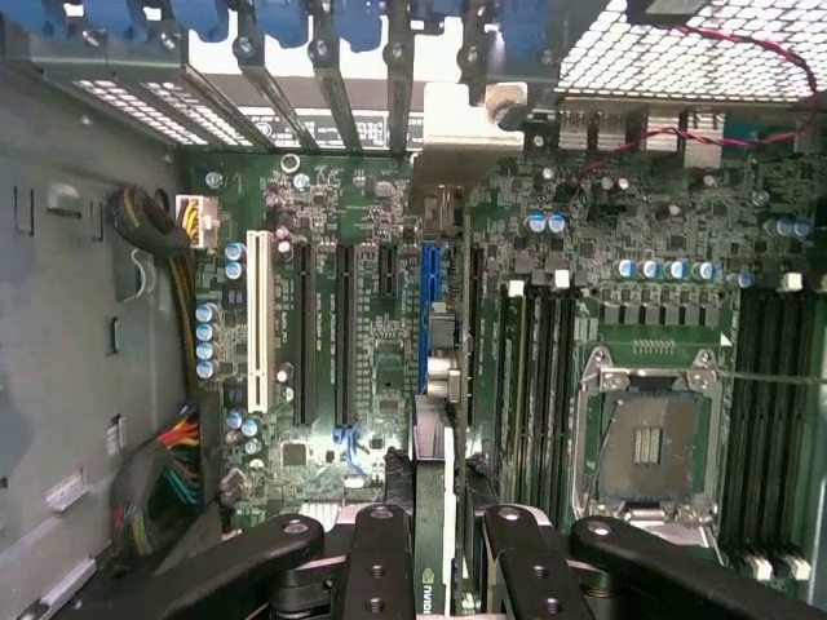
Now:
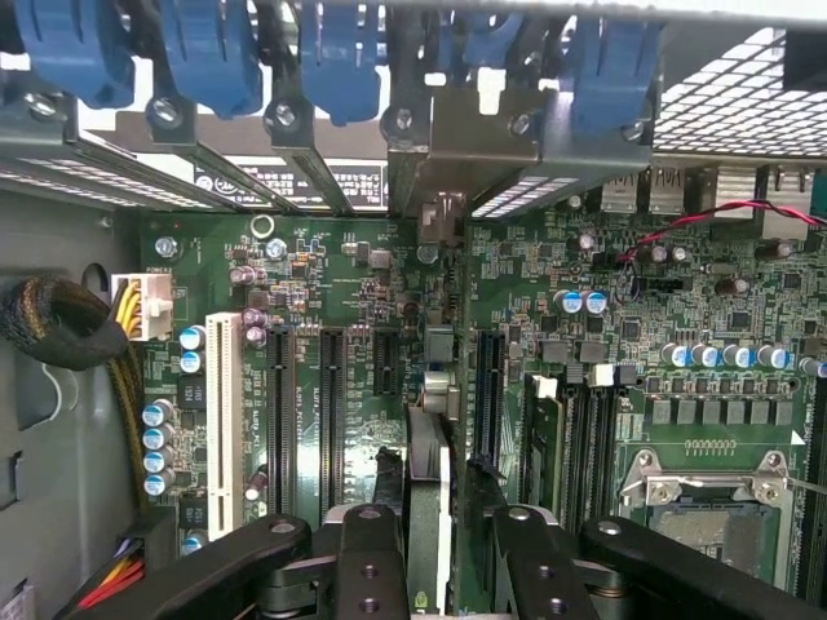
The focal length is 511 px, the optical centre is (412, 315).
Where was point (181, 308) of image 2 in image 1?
[225, 229]
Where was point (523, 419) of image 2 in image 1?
[500, 320]
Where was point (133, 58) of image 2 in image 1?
[228, 10]
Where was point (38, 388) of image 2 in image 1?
[127, 272]
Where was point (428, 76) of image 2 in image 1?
[412, 22]
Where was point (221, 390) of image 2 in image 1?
[258, 291]
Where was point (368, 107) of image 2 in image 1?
[374, 41]
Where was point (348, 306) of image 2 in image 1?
[358, 228]
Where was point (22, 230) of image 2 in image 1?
[119, 151]
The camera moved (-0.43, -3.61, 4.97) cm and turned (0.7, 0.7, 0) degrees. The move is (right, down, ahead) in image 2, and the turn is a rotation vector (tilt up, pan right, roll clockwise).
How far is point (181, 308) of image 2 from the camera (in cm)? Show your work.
In image 1: (225, 229)
Lens distortion: small
Without the rotation = (225, 229) rotated by (-0.7, -0.7, 0) degrees = (218, 235)
Parallax in y = 235 - 308 = -73 px
Pixels from centre = 235 - 315 = -80 px
Depth = (focal length · move down - pixels from centre · move ahead) / parallax = (511 · (-3.61) - (-80) · 4.97) / (-73) = (-1844.71 - (-397.6)) / (-73) = -1447.11 / (-73) = 19.8 cm
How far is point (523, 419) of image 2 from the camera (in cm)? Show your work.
In image 1: (500, 320)
Lens distortion: small
Without the rotation = (500, 320) rotated by (-0.7, -0.7, 0) degrees = (494, 326)
Parallax in y = 326 - 419 = -93 px
Pixels from centre = 326 - 315 = 11 px
Depth = (focal length · move down - pixels from centre · move ahead) / parallax = (511 · (-3.61) - 11 · 4.97) / (-93) = (-1844.71 - 54.67) / (-93) = -1899.38 / (-93) = 20.4 cm
